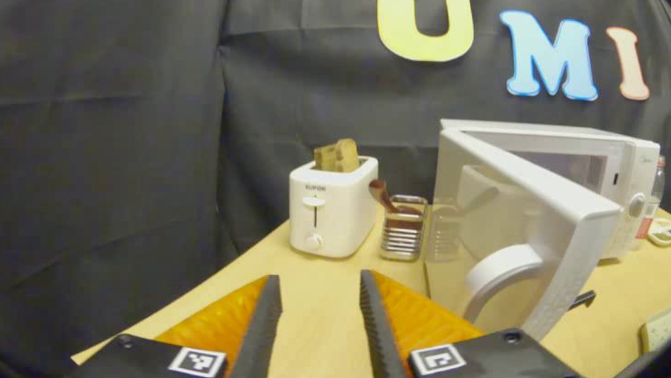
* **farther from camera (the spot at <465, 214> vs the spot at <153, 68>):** The spot at <153, 68>
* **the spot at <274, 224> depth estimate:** 105.4 cm
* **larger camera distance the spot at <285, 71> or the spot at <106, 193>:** The spot at <285, 71>
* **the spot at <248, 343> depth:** 8.8 cm
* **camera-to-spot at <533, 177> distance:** 15.4 cm
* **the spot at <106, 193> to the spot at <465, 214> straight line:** 72.1 cm
